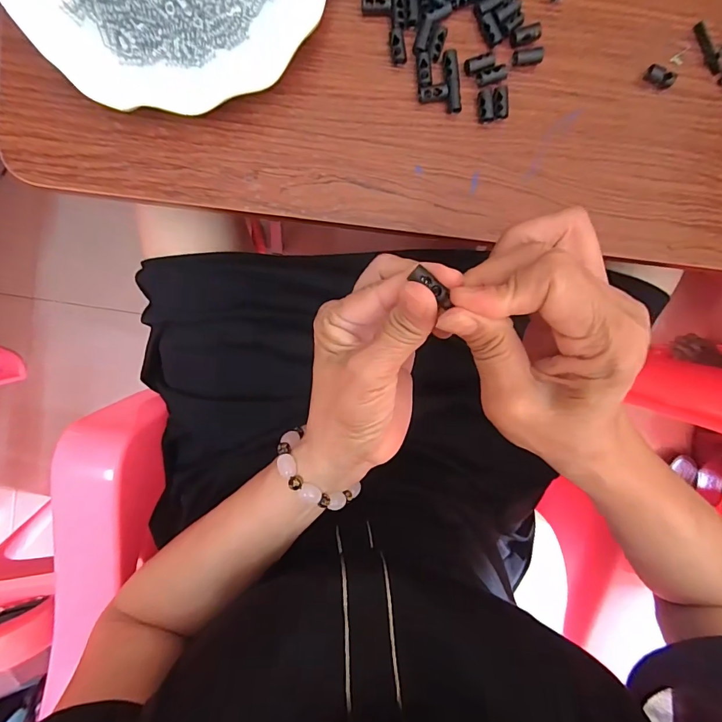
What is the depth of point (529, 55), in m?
0.27
